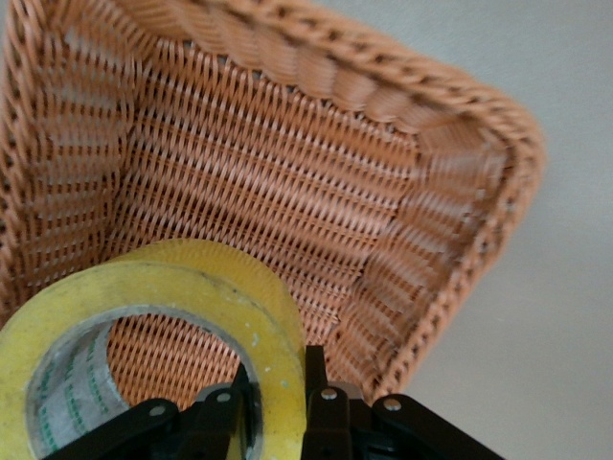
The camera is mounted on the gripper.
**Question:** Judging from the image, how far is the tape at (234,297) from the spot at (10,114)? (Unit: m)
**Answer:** 0.144 m

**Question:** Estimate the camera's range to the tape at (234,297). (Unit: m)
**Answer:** 0.117 m

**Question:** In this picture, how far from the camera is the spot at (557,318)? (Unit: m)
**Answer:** 0.267 m

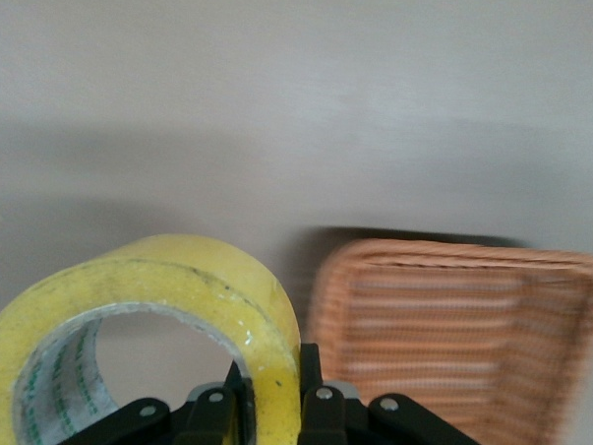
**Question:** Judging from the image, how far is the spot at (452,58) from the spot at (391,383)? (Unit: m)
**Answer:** 0.286 m

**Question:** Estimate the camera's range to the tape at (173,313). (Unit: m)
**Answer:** 0.116 m

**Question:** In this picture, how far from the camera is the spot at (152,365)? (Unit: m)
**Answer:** 0.320 m

